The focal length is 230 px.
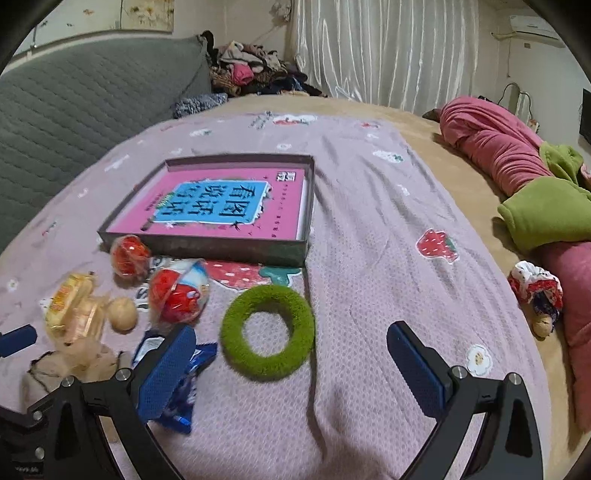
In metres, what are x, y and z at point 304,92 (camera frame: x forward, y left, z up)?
(1.662, -0.078, 1.246)

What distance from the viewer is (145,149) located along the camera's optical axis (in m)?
0.546

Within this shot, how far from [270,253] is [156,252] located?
0.490 ft

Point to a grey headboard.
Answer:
(69, 107)

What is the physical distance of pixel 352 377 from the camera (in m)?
0.143

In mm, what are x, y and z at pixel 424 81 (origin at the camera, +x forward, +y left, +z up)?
(1864, -1454, 1842)

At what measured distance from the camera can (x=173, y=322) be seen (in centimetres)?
15.8

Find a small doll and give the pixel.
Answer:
(536, 291)

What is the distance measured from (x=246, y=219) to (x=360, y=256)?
153mm

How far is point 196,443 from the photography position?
99mm

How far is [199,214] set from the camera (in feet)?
1.019

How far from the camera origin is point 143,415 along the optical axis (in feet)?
0.150

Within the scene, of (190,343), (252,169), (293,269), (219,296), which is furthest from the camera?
(252,169)

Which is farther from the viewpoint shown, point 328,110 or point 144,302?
point 328,110

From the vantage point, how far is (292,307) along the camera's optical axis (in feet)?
0.584

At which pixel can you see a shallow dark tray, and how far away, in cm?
(197,246), 24.3 cm

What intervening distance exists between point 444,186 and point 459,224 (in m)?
0.155

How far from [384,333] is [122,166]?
0.676 metres

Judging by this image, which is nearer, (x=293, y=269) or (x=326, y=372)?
(x=326, y=372)

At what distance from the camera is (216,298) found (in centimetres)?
20.6

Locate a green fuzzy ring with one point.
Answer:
(269, 333)
